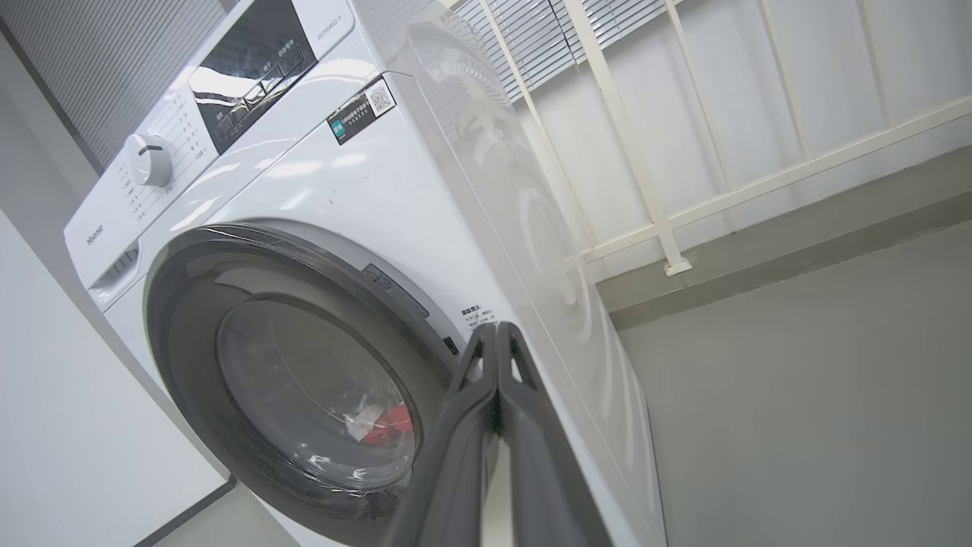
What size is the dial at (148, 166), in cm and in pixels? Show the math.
Actual size ≈ 4.9 cm
Edge pixels: (148, 134), (148, 185)
Size in the image = 185 - 134 = 51 px
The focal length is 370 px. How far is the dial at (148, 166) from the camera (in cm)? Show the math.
Distance from the camera = focal length * actual size / size in the image = 370 * 4.9 / 51 = 35.5 cm
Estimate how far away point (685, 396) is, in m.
0.823
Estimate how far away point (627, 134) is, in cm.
112.9
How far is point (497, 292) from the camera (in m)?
0.348
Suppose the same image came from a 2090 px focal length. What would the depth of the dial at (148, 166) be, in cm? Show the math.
Distance from the camera = focal length * actual size / size in the image = 2090 * 4.9 / 51 = 200.8 cm
